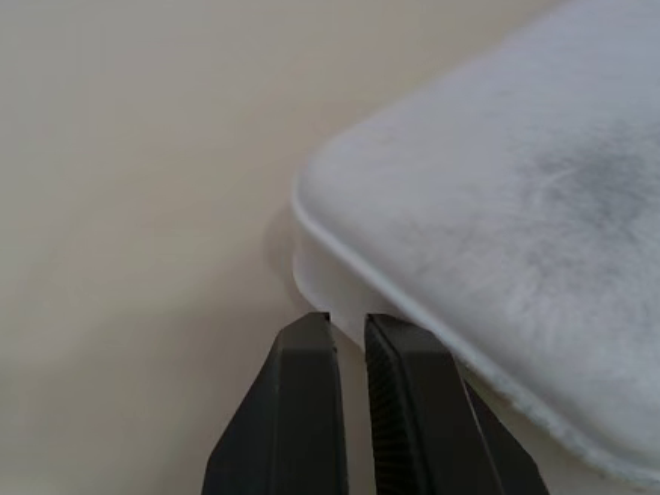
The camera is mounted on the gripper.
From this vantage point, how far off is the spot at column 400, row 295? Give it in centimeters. about 9.1 cm
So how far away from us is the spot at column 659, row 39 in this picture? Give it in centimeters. about 13.2 cm
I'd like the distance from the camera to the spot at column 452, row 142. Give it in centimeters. about 10.9 cm
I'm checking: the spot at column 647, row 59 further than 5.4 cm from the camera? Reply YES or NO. YES
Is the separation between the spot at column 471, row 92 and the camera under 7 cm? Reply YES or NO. NO
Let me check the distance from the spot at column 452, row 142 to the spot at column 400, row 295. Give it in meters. about 0.034 m
